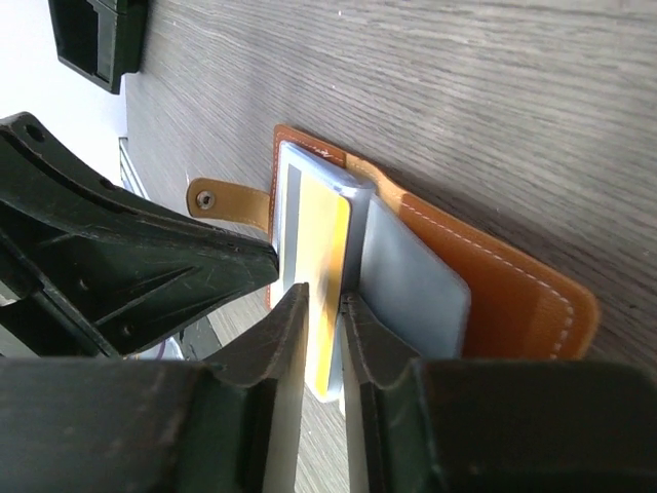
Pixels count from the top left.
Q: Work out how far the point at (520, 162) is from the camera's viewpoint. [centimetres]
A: around 9.7 cm
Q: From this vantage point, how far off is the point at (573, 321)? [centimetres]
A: around 8.6 cm
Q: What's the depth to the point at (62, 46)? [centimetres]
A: around 42.6 cm
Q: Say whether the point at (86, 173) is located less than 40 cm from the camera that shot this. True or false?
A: true
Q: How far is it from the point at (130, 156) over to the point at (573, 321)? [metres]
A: around 0.643 m
